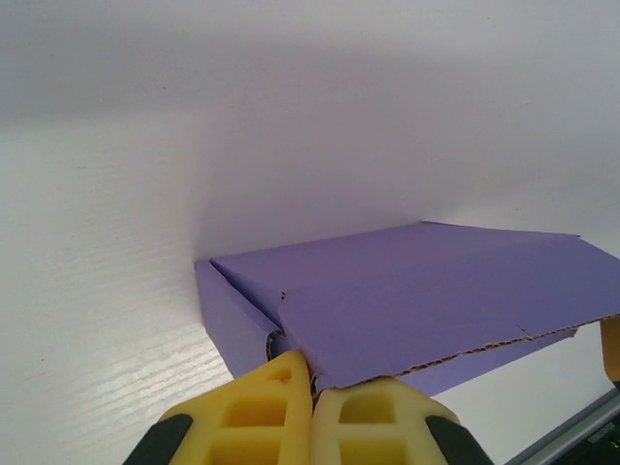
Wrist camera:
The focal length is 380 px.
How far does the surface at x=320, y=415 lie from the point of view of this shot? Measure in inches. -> I'd say 2.5 in.
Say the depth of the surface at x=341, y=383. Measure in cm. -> Depth: 7.4 cm.
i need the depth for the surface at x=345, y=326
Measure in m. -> Roughly 0.096 m from the viewpoint.
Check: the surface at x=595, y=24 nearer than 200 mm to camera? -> no
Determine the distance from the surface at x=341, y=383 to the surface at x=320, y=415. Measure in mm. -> About 12 mm.
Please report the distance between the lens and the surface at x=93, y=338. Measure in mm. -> Looks like 180 mm.
